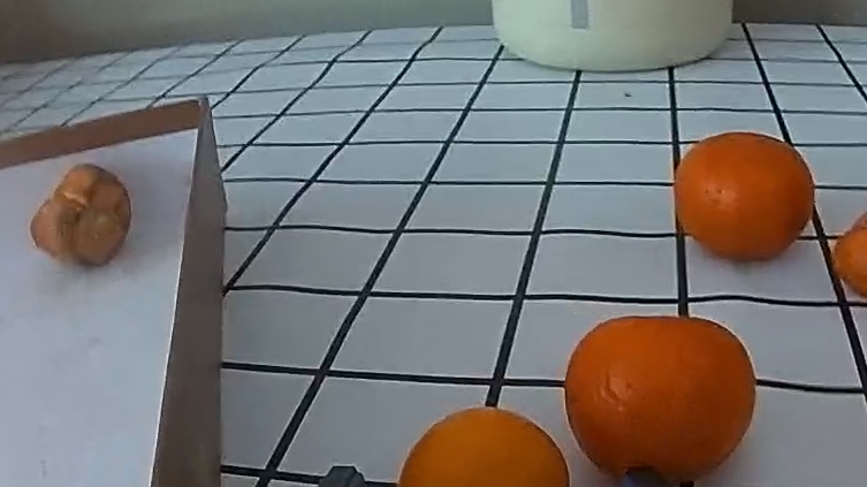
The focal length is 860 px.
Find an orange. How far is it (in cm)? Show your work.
Pixel: (654, 390)
Endpoints: (564, 387), (753, 405)
Apparent size = √((753 − 564)² + (405 − 387)²) = 190 px
Physical size ≈ 3.9 cm
Depth = focal length × physical size / apparent size = 860 × 3.9 / 190 = 17.7 cm
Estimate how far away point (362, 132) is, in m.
0.376
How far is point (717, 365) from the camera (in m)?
0.166
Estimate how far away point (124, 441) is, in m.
0.201
